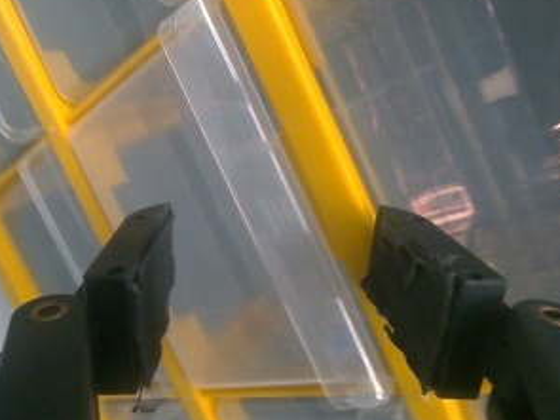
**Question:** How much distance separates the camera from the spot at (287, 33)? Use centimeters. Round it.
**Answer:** 11 cm

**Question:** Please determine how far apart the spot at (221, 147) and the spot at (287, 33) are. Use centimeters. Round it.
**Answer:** 3 cm

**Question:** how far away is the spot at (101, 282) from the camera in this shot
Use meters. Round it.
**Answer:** 0.07 m

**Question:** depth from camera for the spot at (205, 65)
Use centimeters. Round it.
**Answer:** 11 cm

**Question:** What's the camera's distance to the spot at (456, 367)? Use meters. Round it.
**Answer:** 0.08 m

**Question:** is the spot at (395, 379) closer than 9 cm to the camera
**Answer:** no

